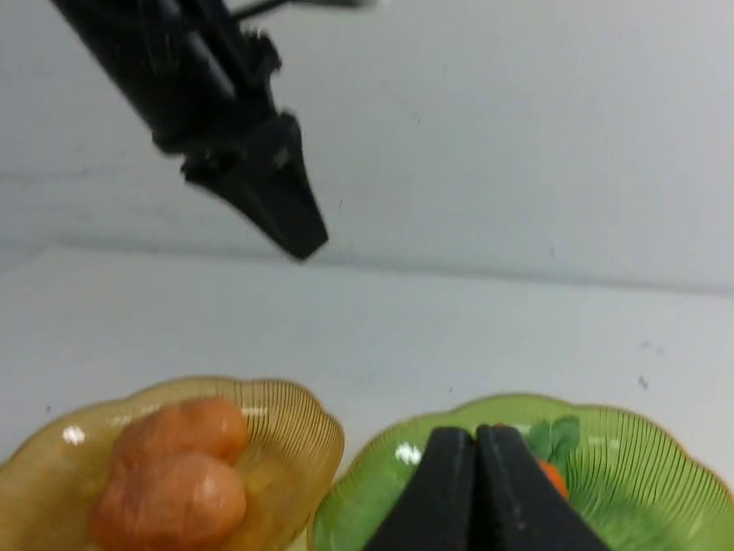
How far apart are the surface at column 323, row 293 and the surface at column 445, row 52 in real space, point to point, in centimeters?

Close to 30.4 cm.

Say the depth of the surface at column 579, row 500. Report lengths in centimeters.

50.2 cm or so.

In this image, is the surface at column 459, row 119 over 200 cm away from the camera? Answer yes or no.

No

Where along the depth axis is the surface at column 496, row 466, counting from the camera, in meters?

Roughly 0.098 m.

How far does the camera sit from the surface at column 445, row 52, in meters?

Around 0.789 m.

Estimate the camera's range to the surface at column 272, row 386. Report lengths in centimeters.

Roughly 61.5 cm.

